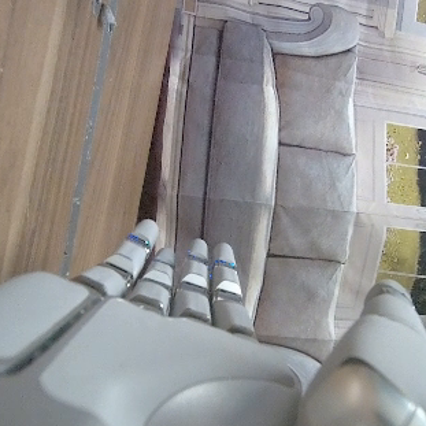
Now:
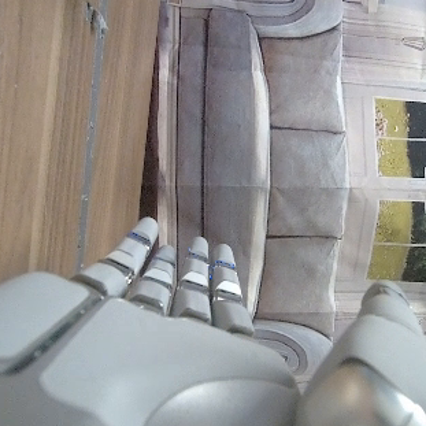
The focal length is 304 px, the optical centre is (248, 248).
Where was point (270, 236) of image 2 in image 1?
[271, 255]
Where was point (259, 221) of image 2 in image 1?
[261, 238]
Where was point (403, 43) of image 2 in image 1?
[418, 70]
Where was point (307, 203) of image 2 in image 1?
[311, 224]
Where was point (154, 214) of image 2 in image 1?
[153, 220]
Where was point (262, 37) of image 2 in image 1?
[275, 53]
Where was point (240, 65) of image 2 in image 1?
[251, 78]
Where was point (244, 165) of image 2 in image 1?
[249, 179]
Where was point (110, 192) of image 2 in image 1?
[106, 196]
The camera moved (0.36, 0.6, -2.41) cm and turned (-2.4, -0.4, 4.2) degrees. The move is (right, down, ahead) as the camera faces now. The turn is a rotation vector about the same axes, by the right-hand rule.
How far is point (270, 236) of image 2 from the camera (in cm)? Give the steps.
Same point in image 1: (271, 255)
Lens distortion: small
Without the rotation = (271, 255) rotated by (2.4, 0.4, -4.2) degrees = (273, 240)
Shift in y = 240 - 236 = 4 px, too small to triangulate
Depth ~ 58.8 cm
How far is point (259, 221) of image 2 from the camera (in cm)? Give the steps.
Same point in image 1: (261, 238)
Lens distortion: small
Without the rotation = (261, 238) rotated by (2.4, 0.4, -4.2) degrees = (262, 224)
Shift in x = 262 - 259 = 3 px, too small to triangulate
Depth ~ 57.3 cm
